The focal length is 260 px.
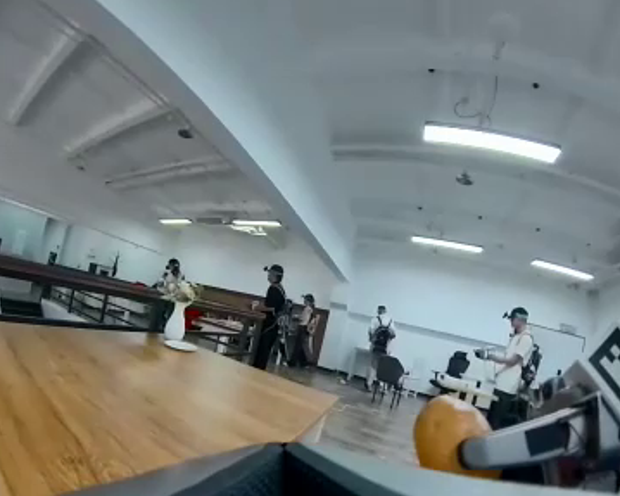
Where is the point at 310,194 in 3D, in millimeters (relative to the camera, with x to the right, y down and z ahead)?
(5, -642, 3177)

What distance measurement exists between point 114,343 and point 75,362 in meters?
0.317

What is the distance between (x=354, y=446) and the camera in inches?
79.01

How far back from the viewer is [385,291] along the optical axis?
552.3 cm

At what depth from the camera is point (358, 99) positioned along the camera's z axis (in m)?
2.947

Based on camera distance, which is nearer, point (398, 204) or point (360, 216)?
point (398, 204)

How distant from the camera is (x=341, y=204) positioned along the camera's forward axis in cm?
452.1

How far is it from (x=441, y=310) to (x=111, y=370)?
18.857 feet

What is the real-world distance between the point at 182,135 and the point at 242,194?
257.0 centimetres

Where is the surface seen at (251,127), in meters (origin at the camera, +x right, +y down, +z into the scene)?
(-0.426, -0.943, 1.955)

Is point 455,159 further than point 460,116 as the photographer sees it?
Yes

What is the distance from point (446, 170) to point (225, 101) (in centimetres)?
310.6

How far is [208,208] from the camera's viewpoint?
604.3 cm

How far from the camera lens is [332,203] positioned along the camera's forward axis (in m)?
4.096

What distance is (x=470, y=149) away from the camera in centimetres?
305.0

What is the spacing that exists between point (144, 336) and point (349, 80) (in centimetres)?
305.1

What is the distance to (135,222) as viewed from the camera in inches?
241.64

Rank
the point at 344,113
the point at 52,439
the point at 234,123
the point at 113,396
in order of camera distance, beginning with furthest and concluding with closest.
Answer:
the point at 344,113
the point at 234,123
the point at 113,396
the point at 52,439

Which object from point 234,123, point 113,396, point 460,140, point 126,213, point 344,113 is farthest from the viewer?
point 126,213

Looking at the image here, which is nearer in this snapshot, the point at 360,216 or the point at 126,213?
the point at 360,216

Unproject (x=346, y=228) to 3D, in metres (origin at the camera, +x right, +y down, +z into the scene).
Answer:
(0.688, -0.366, 5.051)

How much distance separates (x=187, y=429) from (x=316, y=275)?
550.5 centimetres

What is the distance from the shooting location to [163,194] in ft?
19.447
